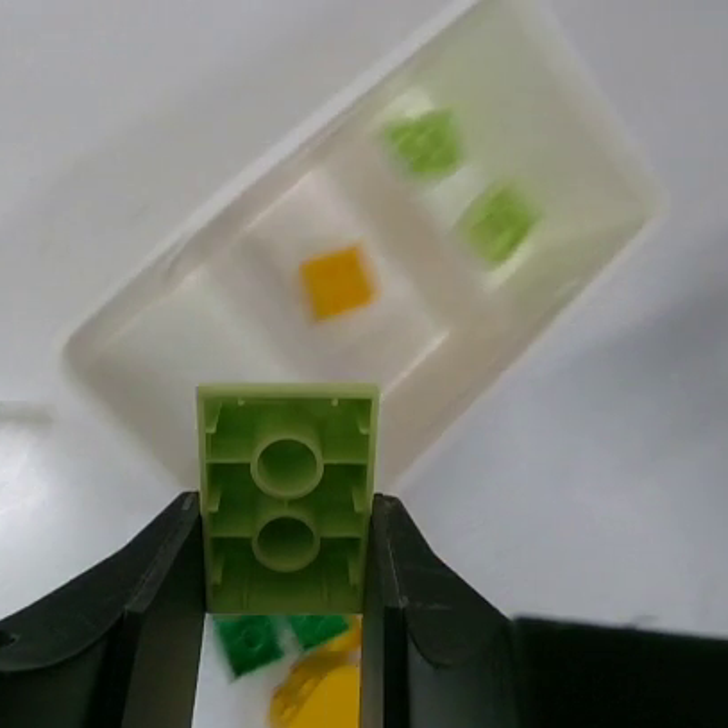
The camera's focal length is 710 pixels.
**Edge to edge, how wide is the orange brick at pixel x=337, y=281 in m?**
0.032 m.

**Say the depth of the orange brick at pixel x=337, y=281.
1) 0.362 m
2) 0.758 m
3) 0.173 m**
1)

